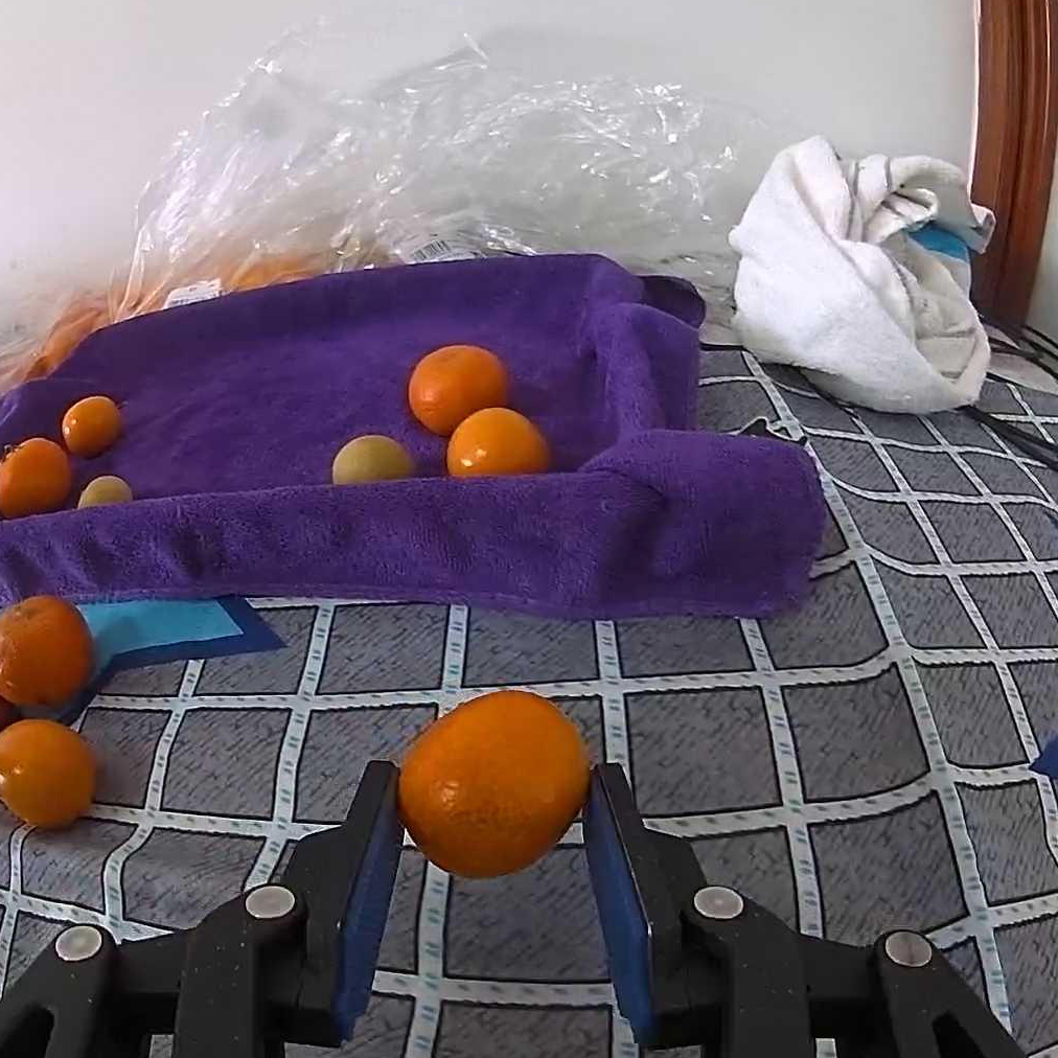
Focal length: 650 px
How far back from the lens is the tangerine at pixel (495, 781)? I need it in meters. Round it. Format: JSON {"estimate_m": 0.10}
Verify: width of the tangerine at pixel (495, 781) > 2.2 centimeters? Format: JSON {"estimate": true}
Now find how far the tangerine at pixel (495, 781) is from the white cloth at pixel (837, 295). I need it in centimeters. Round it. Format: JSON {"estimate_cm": 24}
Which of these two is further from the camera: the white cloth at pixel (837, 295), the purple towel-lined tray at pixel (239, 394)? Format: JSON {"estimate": "purple towel-lined tray"}
